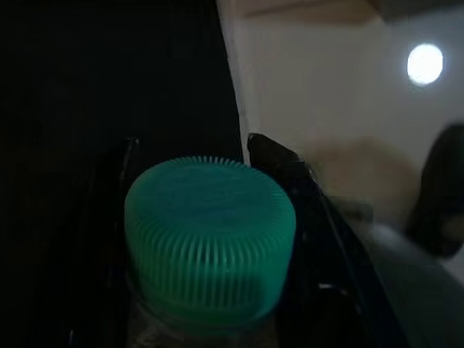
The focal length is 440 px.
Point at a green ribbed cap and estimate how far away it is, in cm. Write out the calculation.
Location: (211, 225)
Edge pixels: (209, 158), (209, 331)
Apparent size = 331 - 158 = 173 px
Physical size ≈ 2.8 cm
Distance from the camera = focal length · physical size / apparent size = 440 · 2.8 / 173 = 7.1 cm
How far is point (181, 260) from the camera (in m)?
0.062
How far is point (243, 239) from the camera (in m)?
0.063
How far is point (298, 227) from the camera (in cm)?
7.5
